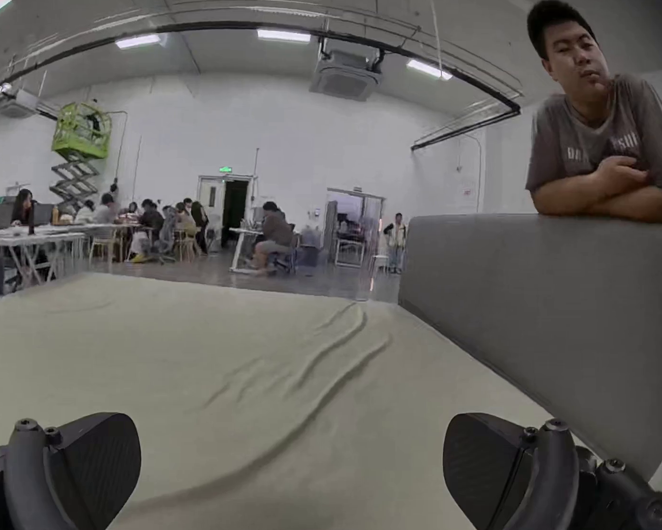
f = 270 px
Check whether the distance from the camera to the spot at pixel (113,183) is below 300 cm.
no

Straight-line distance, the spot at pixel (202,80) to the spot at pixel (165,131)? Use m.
About 1.829 m.

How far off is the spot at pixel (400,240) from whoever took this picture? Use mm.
I'd estimate 7447 mm.

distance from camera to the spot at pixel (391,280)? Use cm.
612.2 cm from the camera.

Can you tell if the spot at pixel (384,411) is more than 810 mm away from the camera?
no

